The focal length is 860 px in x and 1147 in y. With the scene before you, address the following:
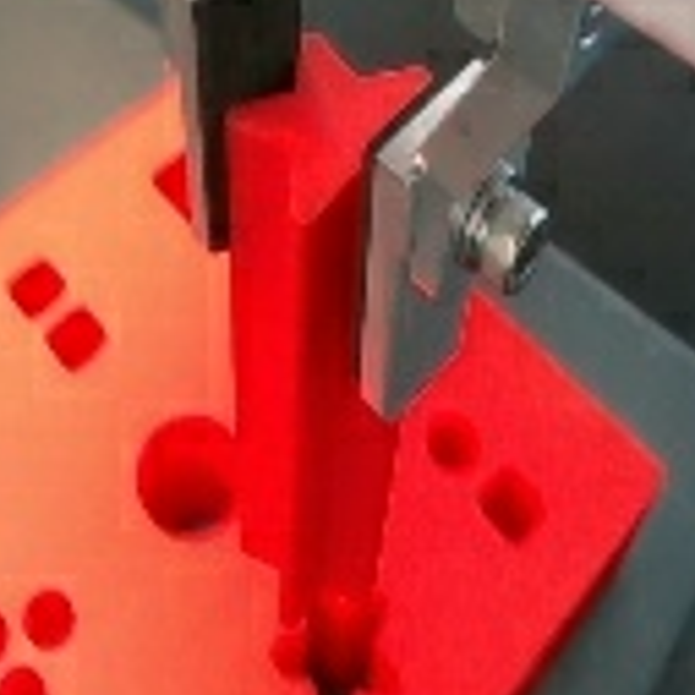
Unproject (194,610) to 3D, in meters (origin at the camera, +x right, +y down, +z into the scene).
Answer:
(-0.047, 0.060, 0.253)

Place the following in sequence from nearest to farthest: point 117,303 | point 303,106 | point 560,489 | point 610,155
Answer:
point 303,106 → point 560,489 → point 117,303 → point 610,155

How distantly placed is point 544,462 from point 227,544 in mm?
107

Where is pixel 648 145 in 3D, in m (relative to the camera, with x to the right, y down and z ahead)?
(0.118, -0.059, 0.353)

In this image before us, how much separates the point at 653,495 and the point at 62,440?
0.20 meters

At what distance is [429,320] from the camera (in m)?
0.14

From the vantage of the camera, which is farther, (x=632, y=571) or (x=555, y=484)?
(x=632, y=571)

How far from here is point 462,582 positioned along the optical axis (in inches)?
10.43

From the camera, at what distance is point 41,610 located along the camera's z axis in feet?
0.83

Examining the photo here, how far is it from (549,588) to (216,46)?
0.18m

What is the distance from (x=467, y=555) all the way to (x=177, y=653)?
0.305ft

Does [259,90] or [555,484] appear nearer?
[259,90]

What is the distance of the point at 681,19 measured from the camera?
73 mm

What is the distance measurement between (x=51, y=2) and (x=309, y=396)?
15.15 inches

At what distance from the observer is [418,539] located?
27.1 cm

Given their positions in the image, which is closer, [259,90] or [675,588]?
[259,90]

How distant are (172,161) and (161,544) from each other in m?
0.13

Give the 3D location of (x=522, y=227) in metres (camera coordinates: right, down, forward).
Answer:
(0.022, -0.011, 0.113)

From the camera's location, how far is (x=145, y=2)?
47.8cm

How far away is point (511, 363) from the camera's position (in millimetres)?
308

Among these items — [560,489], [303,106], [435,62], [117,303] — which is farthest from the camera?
[435,62]

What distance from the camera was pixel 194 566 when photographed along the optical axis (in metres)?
0.26

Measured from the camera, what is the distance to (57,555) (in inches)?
10.16
